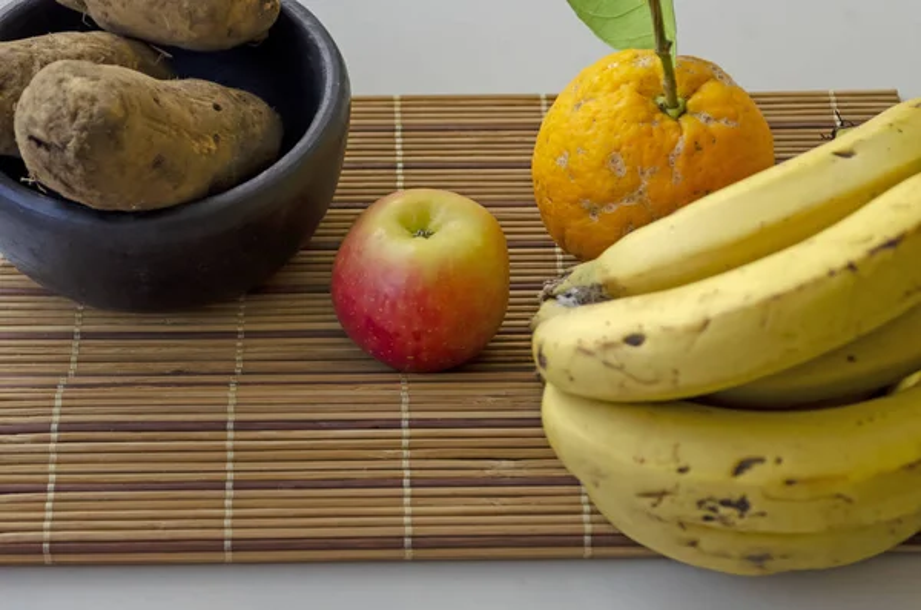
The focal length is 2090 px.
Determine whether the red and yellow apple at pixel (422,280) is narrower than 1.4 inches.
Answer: No
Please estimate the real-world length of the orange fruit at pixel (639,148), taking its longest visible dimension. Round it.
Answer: I'd put the orange fruit at pixel (639,148) at 4 inches.
